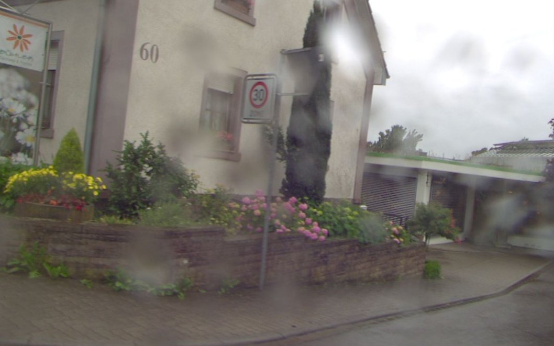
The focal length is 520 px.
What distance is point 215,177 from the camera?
34.8 feet

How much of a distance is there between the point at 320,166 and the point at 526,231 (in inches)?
858

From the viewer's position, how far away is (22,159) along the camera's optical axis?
27.7 ft

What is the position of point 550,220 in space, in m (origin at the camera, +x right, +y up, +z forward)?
(13.96, -2.31, 25.51)

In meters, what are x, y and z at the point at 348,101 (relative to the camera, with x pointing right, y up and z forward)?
(2.07, 1.96, 14.61)

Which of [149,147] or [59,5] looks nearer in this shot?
[149,147]

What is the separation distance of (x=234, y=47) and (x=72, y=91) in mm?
3301

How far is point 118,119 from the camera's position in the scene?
8.58 metres

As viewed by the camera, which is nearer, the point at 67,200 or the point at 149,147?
the point at 67,200

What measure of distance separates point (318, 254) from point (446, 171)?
14.9m

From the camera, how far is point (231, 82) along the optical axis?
35.9 feet

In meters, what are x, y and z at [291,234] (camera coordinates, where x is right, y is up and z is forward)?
(0.23, -0.91, 7.98)

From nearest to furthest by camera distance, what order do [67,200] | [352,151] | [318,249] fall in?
[67,200]
[318,249]
[352,151]

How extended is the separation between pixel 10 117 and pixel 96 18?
2050 millimetres

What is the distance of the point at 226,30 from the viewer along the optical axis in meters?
10.4

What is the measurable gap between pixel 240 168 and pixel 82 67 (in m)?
3.74

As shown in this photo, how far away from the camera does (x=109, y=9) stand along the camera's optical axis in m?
8.45

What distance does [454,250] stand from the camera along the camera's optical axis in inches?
821

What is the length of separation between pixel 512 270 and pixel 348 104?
834cm

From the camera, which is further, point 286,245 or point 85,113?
point 85,113

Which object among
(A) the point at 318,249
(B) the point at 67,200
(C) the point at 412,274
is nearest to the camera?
(B) the point at 67,200

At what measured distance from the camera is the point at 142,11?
28.9 feet

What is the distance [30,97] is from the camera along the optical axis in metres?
8.48
